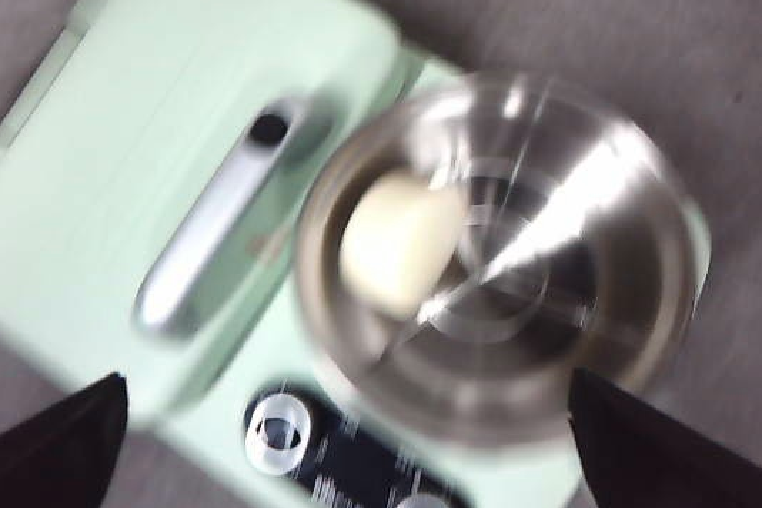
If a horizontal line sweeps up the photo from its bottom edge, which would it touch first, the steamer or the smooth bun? The steamer.
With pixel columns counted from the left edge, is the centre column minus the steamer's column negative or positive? Negative.
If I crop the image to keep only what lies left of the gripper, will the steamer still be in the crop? No.
